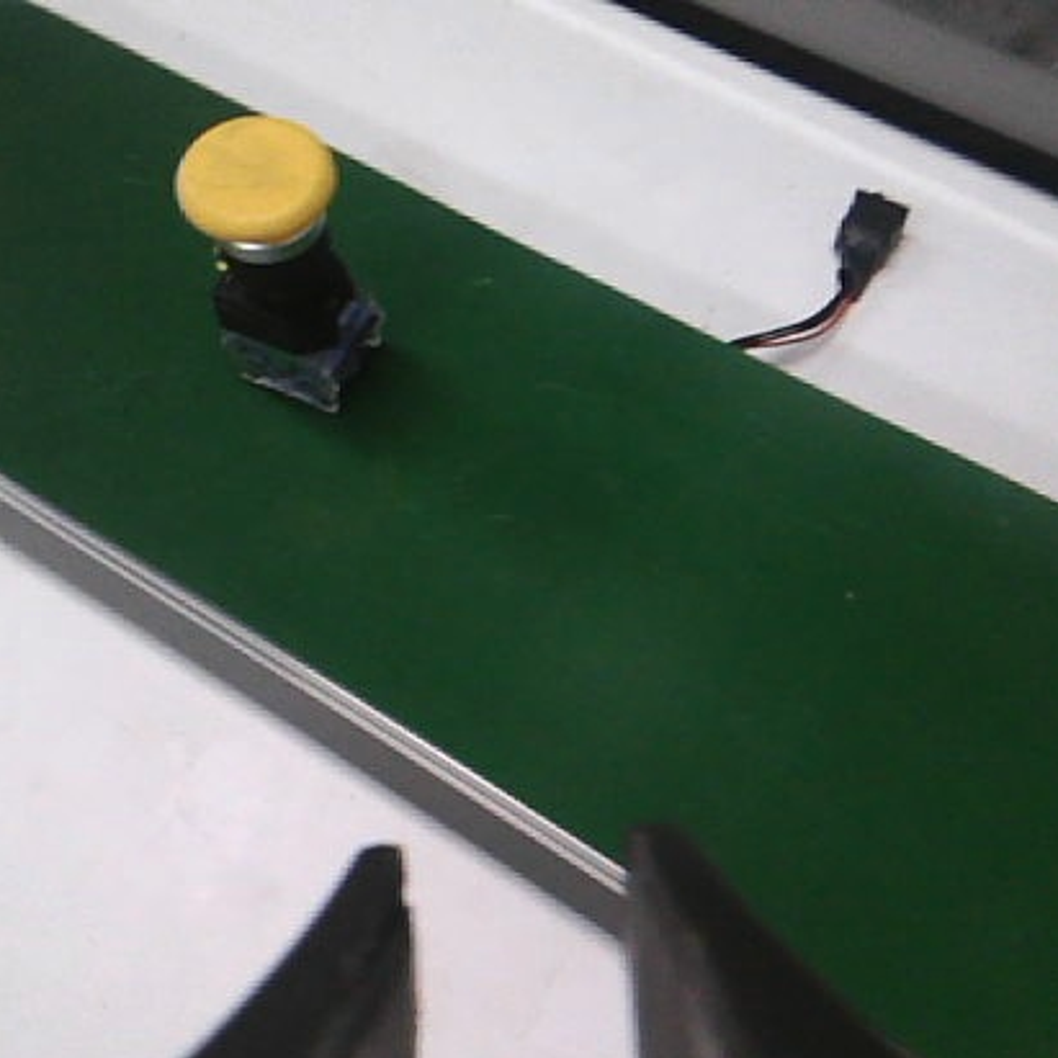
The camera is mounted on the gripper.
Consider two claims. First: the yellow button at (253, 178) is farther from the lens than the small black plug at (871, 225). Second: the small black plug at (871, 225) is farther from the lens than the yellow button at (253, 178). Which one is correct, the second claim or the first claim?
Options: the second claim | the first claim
the second claim
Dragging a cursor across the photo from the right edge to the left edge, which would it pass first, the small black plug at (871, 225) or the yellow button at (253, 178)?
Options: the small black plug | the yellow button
the small black plug
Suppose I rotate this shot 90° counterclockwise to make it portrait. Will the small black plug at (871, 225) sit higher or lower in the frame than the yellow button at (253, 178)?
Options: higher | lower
higher
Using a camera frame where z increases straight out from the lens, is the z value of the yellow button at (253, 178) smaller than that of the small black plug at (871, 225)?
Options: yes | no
yes
